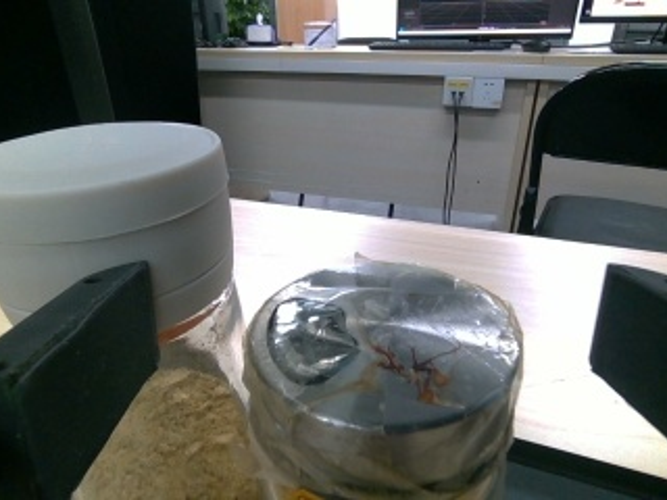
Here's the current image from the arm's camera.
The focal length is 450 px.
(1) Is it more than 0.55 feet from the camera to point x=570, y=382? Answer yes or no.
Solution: yes
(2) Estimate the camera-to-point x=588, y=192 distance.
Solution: 4.2 feet
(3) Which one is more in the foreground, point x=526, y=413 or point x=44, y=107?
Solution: point x=526, y=413
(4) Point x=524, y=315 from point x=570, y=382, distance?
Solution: 0.2 feet
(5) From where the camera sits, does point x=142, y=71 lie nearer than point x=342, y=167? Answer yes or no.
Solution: yes
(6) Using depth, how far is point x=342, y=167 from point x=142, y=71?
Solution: 2.2 feet
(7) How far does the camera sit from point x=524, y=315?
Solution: 1.0 feet
